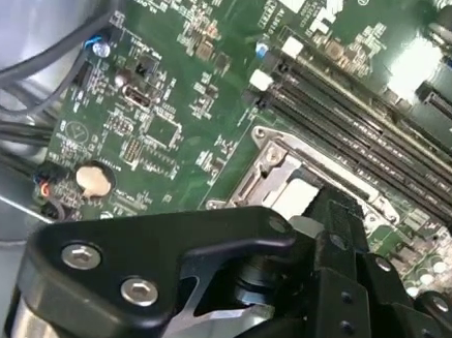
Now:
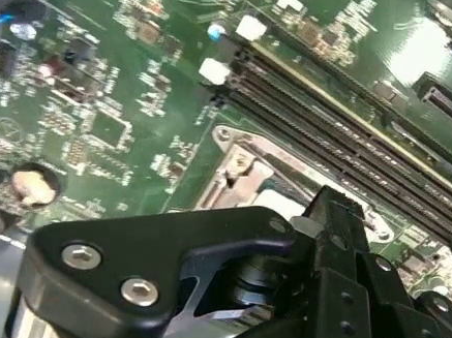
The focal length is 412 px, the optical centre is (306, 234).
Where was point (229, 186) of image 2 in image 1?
[263, 177]
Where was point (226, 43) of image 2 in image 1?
[270, 58]
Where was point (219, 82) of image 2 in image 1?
[264, 88]
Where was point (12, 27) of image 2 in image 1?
[94, 47]
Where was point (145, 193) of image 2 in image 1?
[189, 186]
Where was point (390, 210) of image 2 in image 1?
[397, 196]
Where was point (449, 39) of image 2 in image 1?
[444, 54]
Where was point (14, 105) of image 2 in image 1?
[84, 111]
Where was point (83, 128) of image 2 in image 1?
[141, 130]
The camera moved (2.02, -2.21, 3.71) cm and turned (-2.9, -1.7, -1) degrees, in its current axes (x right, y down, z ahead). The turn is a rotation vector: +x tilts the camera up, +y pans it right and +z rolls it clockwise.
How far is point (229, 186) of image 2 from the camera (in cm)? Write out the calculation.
Match in image 1: (263, 177)
Lens distortion: small
Without the rotation = (263, 177) rotated by (2.9, 1.7, 1) degrees = (276, 155)
Shift in x = 276 - 229 = 47 px
Pixels from centre = 276 - 306 = -30 px
Depth = (focal length * move right - pixels from centre * move ahead) / shift = (412 * 2.02 - (-30) * 3.71) / 47 = (832.24 - (-111.3)) / 47 = 943.54 / 47 = 20.1 cm
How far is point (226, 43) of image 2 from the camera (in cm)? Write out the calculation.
Match in image 1: (270, 58)
Lens distortion: small
Without the rotation = (270, 58) rotated by (2.9, 1.7, 1) degrees = (285, 33)
Shift in x = 285 - 226 = 59 px
Pixels from centre = 285 - 306 = -21 px
Depth = (focal length * move right - pixels from centre * move ahead) / shift = (412 * 2.02 - (-21) * 3.71) / 59 = (832.24 - (-77.91)) / 59 = 910.15 / 59 = 15.4 cm
